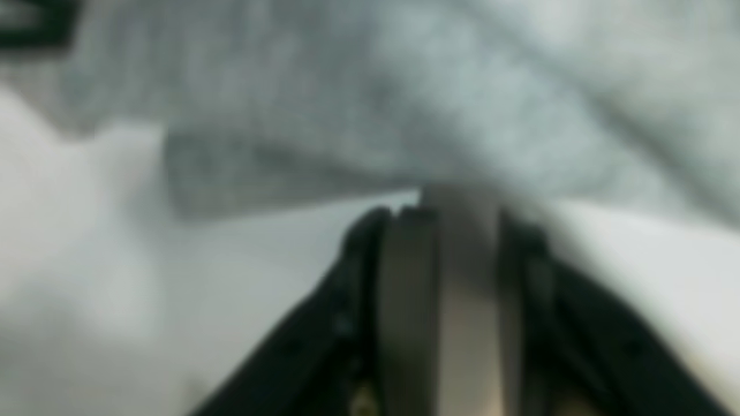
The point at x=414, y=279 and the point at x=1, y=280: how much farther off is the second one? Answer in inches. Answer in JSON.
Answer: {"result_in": 2.6}
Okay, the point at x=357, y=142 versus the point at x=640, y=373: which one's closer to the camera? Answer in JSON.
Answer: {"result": "point at x=640, y=373"}
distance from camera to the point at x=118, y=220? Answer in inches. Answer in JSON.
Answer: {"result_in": 5.9}
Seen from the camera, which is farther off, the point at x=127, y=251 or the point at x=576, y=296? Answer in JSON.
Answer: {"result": "point at x=127, y=251"}
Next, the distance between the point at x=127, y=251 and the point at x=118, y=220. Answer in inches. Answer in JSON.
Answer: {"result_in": 0.3}
